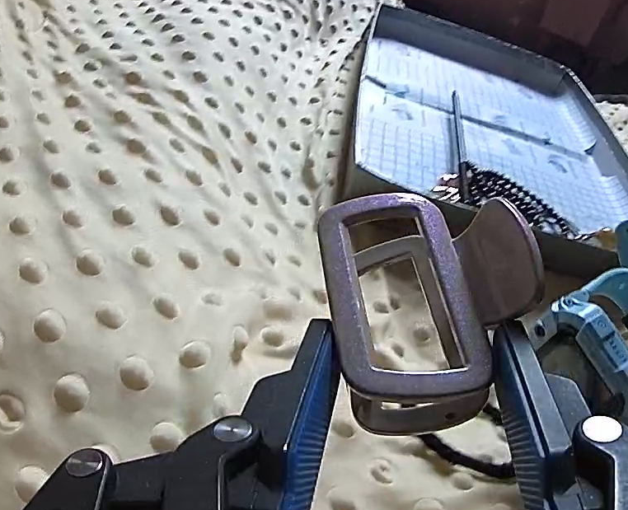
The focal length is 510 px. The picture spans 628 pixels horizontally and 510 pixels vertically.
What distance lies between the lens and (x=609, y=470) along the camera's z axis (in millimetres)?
66

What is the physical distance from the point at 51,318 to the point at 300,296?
0.359ft

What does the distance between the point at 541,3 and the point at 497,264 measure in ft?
3.963

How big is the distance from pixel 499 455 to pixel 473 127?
0.998 feet

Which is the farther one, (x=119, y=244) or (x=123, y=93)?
(x=123, y=93)

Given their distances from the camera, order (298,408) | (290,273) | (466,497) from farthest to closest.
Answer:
(290,273) → (466,497) → (298,408)

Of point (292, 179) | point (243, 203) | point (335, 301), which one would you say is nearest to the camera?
point (335, 301)

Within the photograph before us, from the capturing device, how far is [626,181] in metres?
0.383

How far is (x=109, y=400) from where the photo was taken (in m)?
0.138

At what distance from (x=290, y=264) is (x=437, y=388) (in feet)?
0.466

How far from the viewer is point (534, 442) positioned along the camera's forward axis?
7.6cm

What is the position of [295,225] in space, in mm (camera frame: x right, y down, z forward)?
(-10, -16, 271)

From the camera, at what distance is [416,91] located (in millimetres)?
433

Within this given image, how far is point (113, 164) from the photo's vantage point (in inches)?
8.09

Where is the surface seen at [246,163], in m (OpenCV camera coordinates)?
(-0.038, -0.049, 0.277)

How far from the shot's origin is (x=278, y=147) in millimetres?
312

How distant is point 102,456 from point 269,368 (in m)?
0.099

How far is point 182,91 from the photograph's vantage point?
26.8cm

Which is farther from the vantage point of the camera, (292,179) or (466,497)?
(292,179)

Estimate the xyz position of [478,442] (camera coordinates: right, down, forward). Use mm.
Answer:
(63, 77, 188)

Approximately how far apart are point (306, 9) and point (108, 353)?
387mm

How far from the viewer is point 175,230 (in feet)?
0.657

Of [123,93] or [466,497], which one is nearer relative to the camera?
[466,497]
